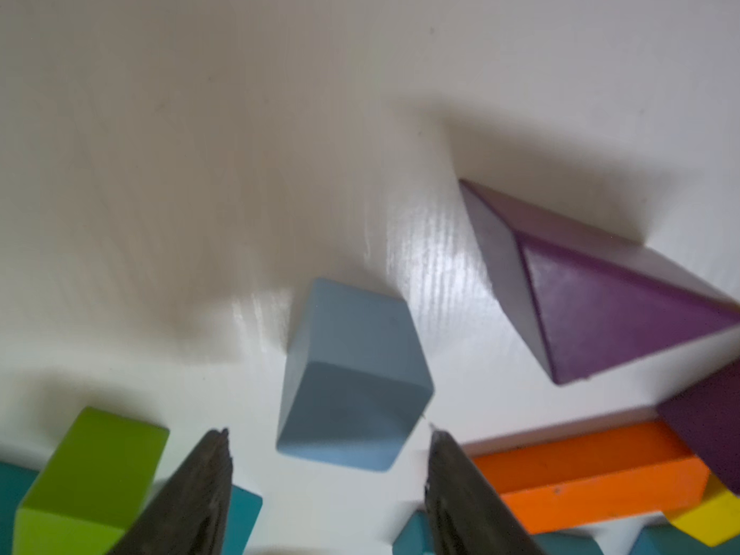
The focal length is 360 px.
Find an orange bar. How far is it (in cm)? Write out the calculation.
Position in the image: (626, 471)
Edge pixels: (586, 435), (601, 521)
Span in pixels = √((601 - 586)² + (521 - 435)²) = 87 px
Actual span ≈ 3.1 cm
Distance from the camera = focal length × actual span / span in pixels = 360 × 3.1 / 87 = 12.8 cm
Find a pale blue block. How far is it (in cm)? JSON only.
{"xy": [356, 376], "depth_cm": 7.9}
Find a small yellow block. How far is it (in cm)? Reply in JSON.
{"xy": [725, 516], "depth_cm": 13.2}
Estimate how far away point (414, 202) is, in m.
0.091
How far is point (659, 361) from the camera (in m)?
0.117
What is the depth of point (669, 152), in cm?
8.6
